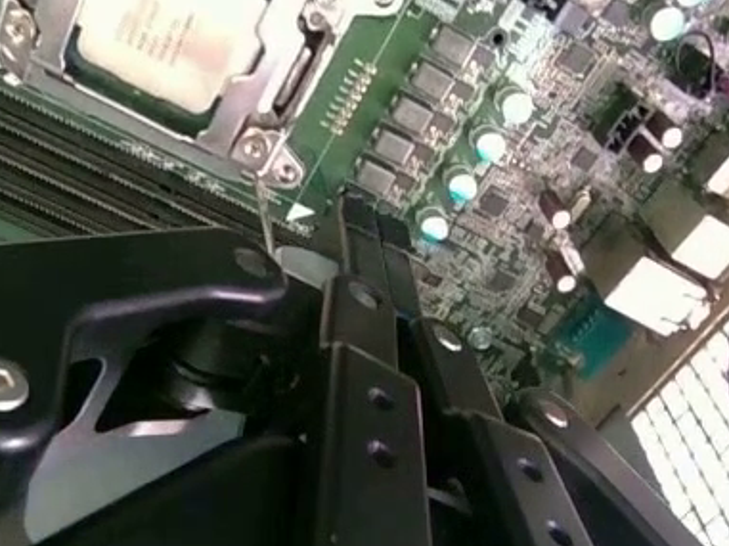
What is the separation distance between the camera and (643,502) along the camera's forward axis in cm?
10.5

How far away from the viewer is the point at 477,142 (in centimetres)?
21.1

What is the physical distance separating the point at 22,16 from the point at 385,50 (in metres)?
0.096

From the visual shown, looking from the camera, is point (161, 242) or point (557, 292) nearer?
point (161, 242)

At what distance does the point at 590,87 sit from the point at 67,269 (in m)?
0.165

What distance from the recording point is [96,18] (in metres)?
0.191

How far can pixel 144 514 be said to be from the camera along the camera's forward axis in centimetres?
6.8

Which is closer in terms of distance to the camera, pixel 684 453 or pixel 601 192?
pixel 684 453

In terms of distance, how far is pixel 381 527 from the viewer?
71mm

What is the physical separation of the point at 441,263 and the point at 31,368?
0.176m

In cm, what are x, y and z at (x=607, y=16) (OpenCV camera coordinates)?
(6.2, -6.6, 20.3)

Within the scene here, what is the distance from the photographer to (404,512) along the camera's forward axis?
2.96 inches

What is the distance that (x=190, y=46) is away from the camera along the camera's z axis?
0.641ft

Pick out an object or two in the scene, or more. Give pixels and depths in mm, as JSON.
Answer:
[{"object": "green motherboard", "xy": [498, 91], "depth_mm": 212}, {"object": "cpu", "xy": [167, 20], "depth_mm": 192}]

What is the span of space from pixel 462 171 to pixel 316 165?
0.136ft

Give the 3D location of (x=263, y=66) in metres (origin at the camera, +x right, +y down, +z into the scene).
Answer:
(-0.027, -0.054, 0.200)

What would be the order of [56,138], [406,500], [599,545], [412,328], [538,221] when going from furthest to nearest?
[538,221]
[56,138]
[412,328]
[599,545]
[406,500]

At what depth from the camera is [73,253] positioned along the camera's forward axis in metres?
0.092
